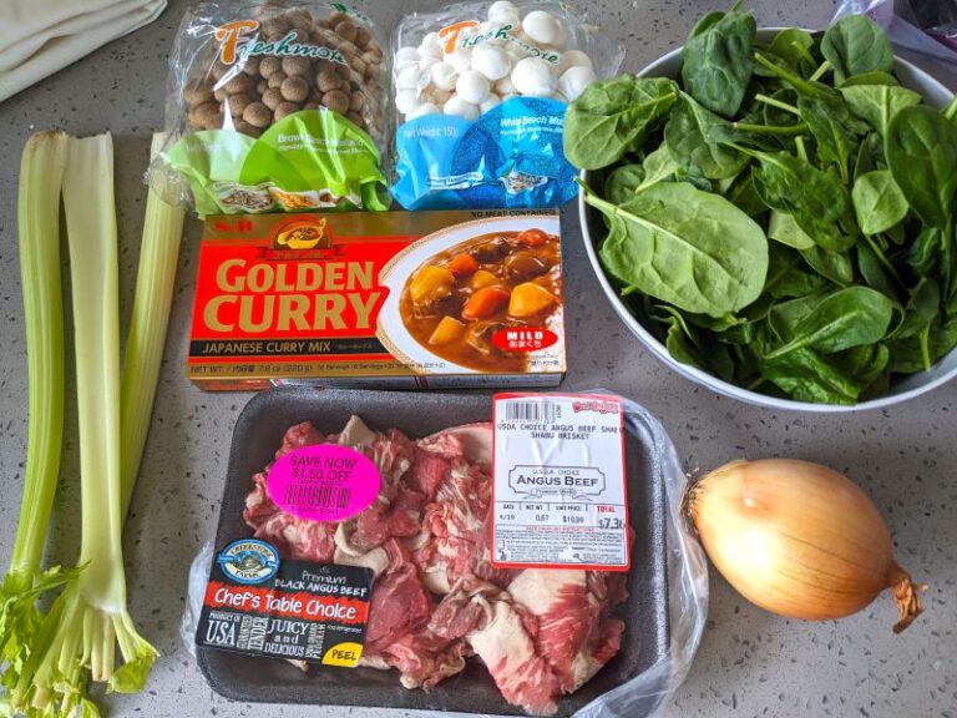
<question>Let me know whether the yellow onion is farther from the camera than 20 cm. (Y/N)</question>
<answer>Y</answer>
<question>Quick one: depth of the golden curry box?</question>
<answer>The golden curry box lies at roughly 52.4 cm from the camera.</answer>
<question>What is the distance between the camera and the green celery rib at (99, 424)?</question>
<answer>The camera is separated from the green celery rib at (99, 424) by 52.6 cm.</answer>
<question>Depth estimate for the black foam meat tray, please.</question>
<answer>Looking through the camera, the black foam meat tray is about 47.3 cm away.</answer>
